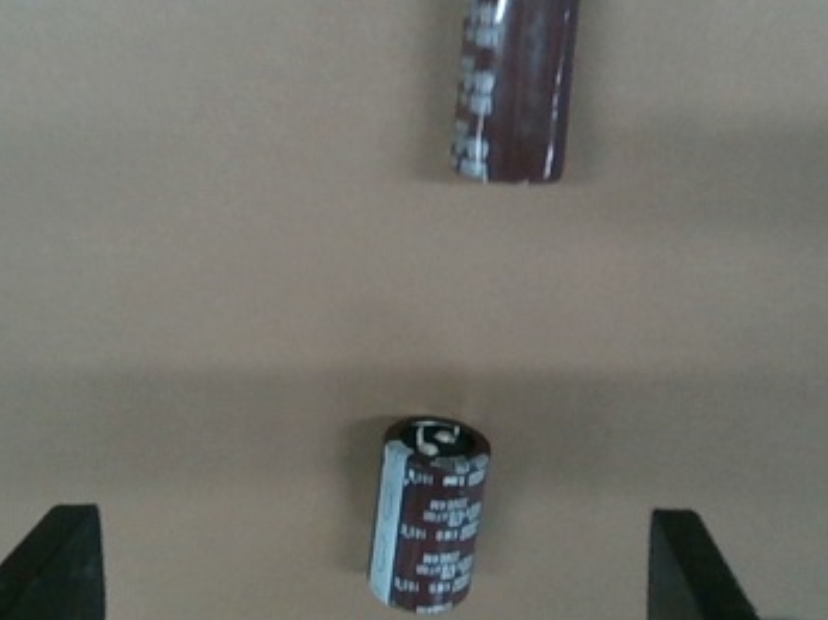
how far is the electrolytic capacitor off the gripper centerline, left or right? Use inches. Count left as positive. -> -0.4
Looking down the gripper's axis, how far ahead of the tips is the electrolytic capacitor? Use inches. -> 3.2
